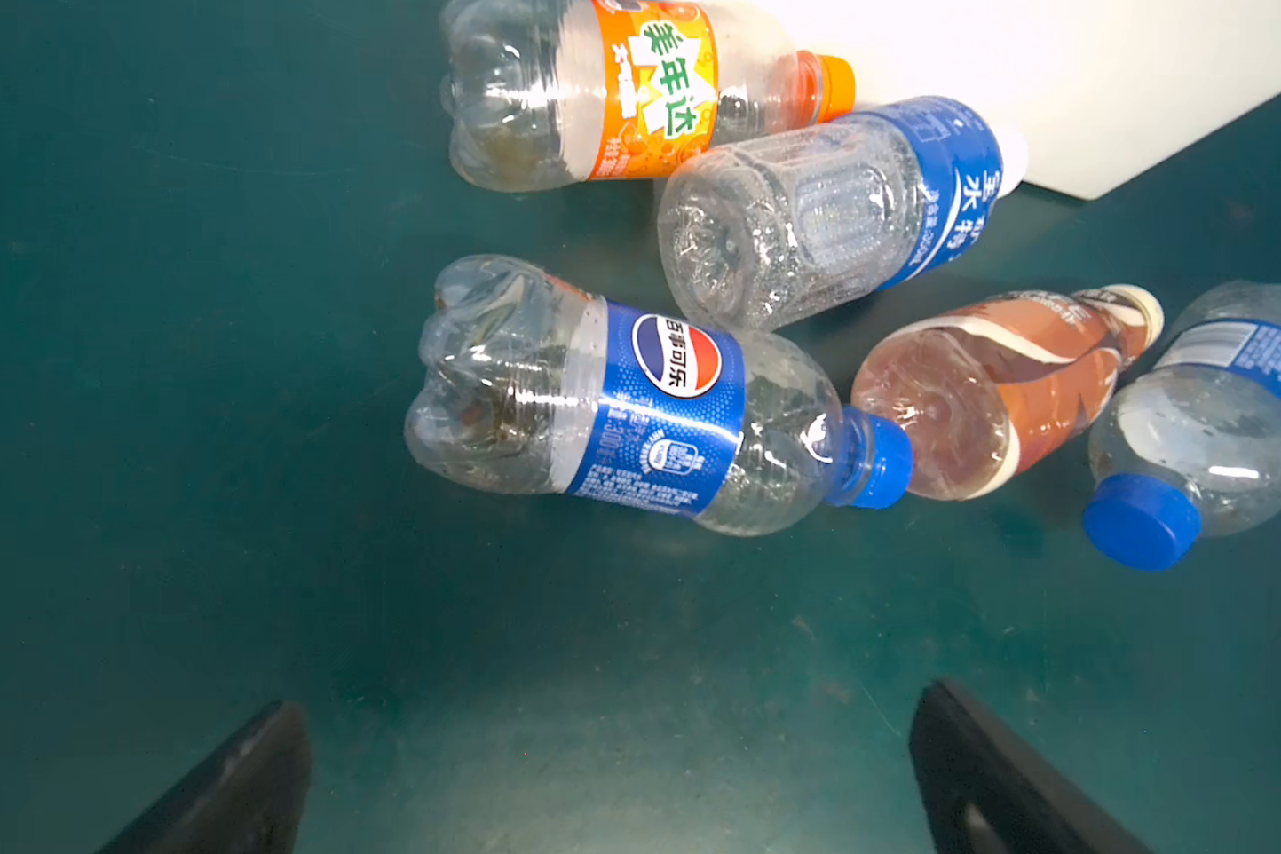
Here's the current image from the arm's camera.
range the brown bottle @ (x=998, y=391) to the orange-label bottle @ (x=592, y=87): 0.152 m
the Pepsi bottle @ (x=638, y=400) len: 0.154 m
